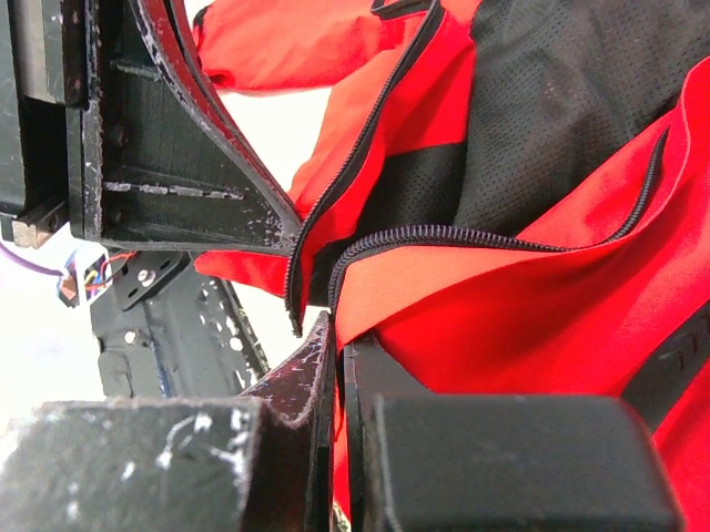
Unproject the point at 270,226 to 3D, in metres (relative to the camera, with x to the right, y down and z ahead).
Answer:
(-0.034, -0.017, 0.175)

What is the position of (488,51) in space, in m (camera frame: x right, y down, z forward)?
(0.064, -0.105, 0.207)

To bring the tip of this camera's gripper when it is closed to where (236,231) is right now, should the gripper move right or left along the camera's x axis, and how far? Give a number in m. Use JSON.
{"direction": "left", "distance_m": 0.044}

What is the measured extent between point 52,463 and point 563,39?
0.715 ft

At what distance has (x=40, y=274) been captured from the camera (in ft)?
1.497

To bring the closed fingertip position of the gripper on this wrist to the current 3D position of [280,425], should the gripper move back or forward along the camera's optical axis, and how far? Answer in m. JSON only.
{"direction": "back", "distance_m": 0.112}

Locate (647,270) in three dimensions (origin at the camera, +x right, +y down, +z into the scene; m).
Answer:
(0.098, 0.000, 0.143)

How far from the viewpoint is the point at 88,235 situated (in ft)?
0.505

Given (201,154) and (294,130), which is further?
(294,130)

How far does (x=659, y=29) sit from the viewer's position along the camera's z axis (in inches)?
6.77

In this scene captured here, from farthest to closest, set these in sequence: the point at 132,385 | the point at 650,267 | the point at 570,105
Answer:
the point at 132,385 → the point at 570,105 → the point at 650,267

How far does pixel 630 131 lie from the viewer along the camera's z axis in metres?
0.177

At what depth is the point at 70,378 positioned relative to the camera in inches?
13.40

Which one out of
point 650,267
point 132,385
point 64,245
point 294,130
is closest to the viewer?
point 650,267

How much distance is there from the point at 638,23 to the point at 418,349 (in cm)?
16.5

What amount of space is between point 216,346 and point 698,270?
0.258 meters

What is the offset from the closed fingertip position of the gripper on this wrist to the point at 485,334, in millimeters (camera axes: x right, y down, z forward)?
(43, -1, -17)

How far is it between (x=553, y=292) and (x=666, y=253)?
0.146ft

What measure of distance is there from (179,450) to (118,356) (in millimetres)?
339

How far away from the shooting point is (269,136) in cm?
38.6

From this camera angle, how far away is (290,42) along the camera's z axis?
382 mm

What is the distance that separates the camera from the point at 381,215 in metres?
0.198

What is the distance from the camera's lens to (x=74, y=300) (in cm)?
39.7

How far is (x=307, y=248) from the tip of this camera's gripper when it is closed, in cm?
3.2

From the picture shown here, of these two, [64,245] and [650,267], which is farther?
[64,245]

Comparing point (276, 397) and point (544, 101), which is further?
point (544, 101)
